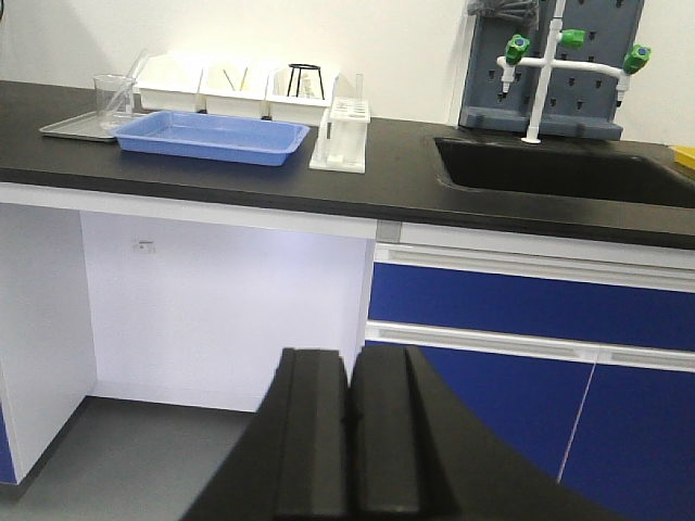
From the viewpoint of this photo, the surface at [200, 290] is 1.3 metres away.
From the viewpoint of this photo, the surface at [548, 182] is 1.3 metres away.
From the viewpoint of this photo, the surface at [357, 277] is 1.3 metres away.
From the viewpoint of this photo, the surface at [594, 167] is 1.3 metres away.
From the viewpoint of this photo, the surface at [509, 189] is 1.3 metres away.
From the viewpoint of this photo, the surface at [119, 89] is 1.0 metres away.
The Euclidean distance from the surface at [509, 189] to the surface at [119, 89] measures 0.9 metres.
